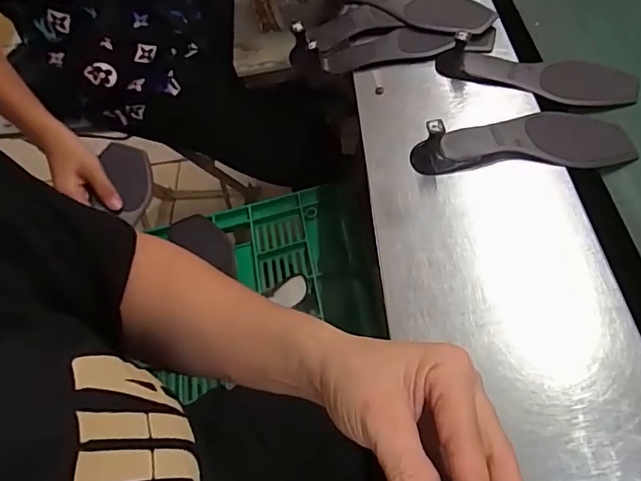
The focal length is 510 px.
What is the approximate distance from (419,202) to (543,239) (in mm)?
124

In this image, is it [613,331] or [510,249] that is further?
[510,249]

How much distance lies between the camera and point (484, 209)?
466mm

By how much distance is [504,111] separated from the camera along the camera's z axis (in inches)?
20.70

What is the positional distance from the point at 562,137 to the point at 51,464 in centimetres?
48.3

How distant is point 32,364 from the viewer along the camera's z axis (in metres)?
0.236

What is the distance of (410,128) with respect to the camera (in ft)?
1.824

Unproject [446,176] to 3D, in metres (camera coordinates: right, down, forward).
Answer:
(0.130, -0.065, 0.502)

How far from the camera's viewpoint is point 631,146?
1.602 ft

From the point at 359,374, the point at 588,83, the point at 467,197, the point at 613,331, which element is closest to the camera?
the point at 359,374

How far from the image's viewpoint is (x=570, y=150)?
0.483m

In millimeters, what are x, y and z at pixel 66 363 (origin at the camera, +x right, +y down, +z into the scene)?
(-105, 51, 247)

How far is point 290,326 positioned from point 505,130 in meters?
0.327

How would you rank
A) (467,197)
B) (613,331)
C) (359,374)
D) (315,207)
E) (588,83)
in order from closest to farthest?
1. (359,374)
2. (613,331)
3. (467,197)
4. (588,83)
5. (315,207)

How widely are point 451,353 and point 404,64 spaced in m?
0.439

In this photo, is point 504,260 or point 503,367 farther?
point 504,260

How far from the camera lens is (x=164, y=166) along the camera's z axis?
1619mm

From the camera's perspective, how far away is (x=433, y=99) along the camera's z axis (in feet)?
1.855

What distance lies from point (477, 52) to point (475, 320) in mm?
350

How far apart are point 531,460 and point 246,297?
22.9 cm

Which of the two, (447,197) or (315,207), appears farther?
(315,207)

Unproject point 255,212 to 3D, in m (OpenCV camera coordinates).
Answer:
(-0.091, -0.047, 0.827)

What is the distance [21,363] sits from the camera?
9.16 inches
